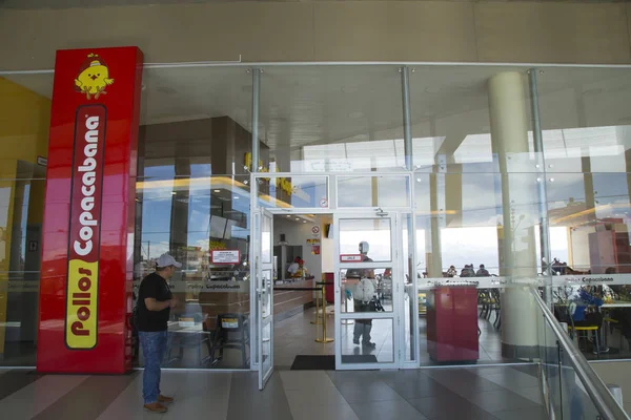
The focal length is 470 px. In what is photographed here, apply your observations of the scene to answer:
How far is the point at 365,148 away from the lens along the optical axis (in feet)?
22.3

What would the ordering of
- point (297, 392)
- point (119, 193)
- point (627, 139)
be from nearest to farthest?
point (297, 392) < point (119, 193) < point (627, 139)

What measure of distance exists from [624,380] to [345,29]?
5.82 metres

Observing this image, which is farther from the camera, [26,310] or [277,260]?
[277,260]

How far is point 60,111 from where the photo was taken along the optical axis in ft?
19.9

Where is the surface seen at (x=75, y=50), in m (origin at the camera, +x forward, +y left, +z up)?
(6.22, 3.19, 2.11)

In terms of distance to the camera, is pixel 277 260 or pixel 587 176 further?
pixel 277 260

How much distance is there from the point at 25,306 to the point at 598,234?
8113 mm

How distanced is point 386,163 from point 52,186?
438cm

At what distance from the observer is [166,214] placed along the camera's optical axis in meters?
6.32

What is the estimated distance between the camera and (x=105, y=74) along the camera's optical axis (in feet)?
20.1

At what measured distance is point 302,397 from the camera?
188 inches

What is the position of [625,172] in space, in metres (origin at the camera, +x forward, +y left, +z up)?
(6.80, -4.49, 0.54)

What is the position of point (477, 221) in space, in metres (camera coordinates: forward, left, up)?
(6.41, -2.22, -0.15)

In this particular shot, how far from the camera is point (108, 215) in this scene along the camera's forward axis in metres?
5.82

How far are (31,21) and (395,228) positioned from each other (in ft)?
18.8

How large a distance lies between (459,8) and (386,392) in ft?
16.5

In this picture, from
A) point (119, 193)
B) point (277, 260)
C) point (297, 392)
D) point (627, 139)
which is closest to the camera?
point (297, 392)

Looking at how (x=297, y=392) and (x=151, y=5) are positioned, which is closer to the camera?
(x=297, y=392)

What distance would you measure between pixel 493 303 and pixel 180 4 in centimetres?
582

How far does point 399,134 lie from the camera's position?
670cm

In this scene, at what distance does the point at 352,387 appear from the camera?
201 inches

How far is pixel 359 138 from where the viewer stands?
6.98 meters
